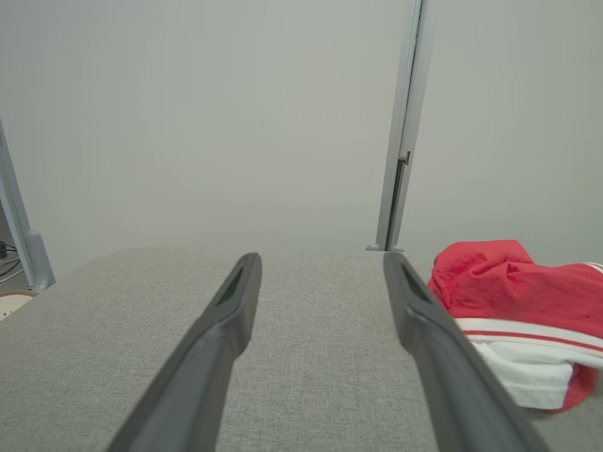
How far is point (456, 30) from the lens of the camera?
0.674 meters

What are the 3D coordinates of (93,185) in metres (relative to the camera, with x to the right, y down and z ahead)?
(-0.531, -0.104, 0.827)

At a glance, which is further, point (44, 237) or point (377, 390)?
point (44, 237)

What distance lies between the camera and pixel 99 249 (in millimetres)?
889

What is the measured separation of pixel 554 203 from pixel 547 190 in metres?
0.048

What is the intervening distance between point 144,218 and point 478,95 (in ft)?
2.987

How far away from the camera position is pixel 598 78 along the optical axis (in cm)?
67.5

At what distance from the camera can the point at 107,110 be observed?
76.0cm

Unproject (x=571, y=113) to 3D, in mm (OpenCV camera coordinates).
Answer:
(683, -287, 708)

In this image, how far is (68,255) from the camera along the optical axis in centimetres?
90.2

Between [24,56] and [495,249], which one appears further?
[24,56]

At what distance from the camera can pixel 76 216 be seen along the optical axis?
85.8 cm

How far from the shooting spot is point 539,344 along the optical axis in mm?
230

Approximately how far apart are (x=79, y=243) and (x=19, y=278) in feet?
1.384

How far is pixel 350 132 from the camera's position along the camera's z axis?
2.509ft

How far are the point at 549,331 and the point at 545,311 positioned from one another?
17 millimetres

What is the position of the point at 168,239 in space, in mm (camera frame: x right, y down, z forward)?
(-365, 38, 874)

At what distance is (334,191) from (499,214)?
0.467 metres

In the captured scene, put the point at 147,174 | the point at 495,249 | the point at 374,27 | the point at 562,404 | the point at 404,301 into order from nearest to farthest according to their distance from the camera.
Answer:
the point at 404,301
the point at 562,404
the point at 495,249
the point at 374,27
the point at 147,174

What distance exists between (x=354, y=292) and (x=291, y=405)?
0.565 feet

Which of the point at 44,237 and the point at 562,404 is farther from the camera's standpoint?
the point at 44,237

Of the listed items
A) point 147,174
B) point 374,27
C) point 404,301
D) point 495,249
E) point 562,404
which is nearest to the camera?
point 404,301

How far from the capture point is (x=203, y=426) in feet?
0.202
